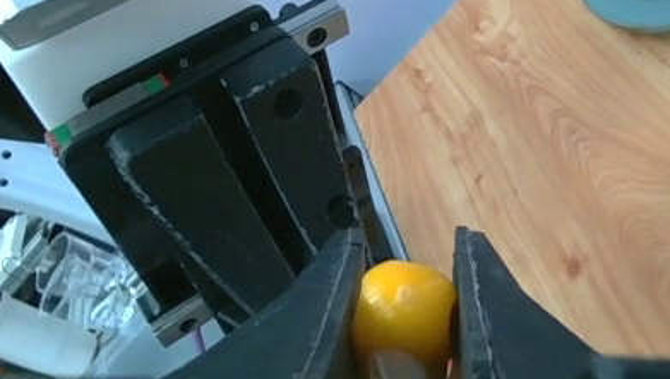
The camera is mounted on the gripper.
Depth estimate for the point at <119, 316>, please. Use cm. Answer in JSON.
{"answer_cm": 96.7}

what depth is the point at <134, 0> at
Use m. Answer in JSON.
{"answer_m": 0.168}

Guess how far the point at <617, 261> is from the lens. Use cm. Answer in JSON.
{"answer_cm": 45.3}

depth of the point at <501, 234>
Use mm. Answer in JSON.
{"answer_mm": 544}

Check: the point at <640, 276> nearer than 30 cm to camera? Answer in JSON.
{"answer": false}

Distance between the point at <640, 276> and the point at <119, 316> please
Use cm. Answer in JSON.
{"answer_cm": 70.8}

